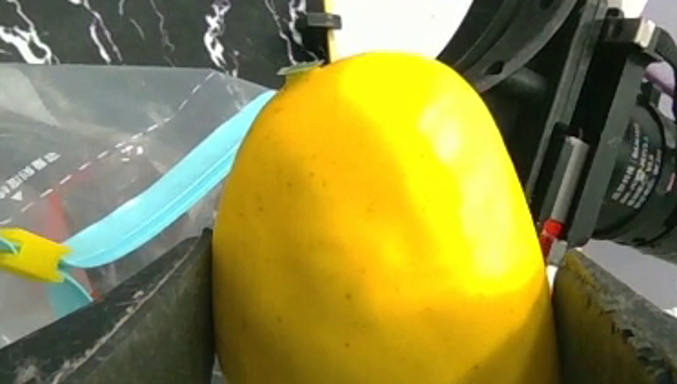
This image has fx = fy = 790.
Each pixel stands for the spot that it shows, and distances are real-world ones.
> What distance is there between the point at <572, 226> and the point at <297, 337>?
~16.5 centimetres.
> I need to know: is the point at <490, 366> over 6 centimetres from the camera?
Yep.
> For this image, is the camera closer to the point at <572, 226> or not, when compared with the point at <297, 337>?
Nope.
